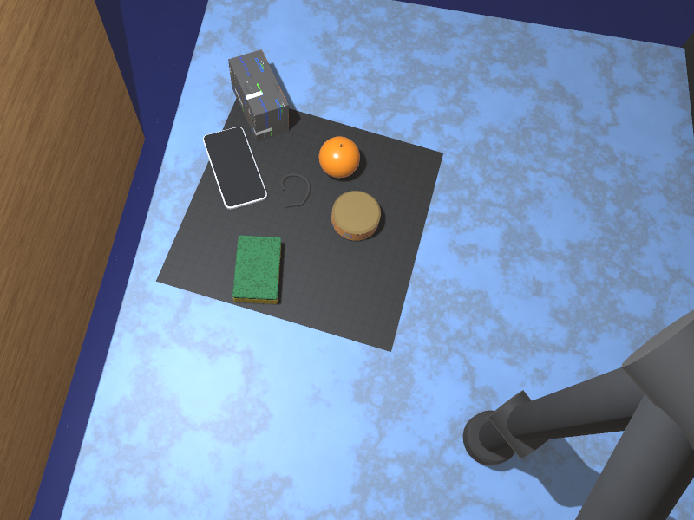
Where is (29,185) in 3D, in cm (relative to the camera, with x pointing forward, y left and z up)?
(130.5, 65.0, 15.3)

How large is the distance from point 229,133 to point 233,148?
3.5 cm

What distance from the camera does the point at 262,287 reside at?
1049 millimetres

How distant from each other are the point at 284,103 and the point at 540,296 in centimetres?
56.3

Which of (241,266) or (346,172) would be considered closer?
(241,266)

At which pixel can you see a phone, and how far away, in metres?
(234, 168), 1.152 metres

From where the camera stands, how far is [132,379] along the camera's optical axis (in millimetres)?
1001

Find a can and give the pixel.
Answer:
(356, 215)

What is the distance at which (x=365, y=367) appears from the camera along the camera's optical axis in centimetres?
104.0

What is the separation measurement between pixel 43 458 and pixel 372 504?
3.369 feet

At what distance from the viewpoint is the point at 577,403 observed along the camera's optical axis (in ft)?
1.789

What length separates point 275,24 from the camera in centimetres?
129.9

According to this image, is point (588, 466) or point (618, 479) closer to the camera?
point (618, 479)

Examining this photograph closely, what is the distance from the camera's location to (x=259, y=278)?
1054 millimetres

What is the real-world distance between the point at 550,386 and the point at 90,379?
1.217 m

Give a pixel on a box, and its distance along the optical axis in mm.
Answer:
[259, 94], 1130 mm

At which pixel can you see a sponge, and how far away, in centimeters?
[257,269], 106.0 centimeters

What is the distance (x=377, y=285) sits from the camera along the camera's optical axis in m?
1.097

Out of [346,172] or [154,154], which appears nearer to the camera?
[346,172]

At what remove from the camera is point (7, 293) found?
128.4cm

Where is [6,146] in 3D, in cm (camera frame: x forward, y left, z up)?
(119.6, 63.8, 21.2)
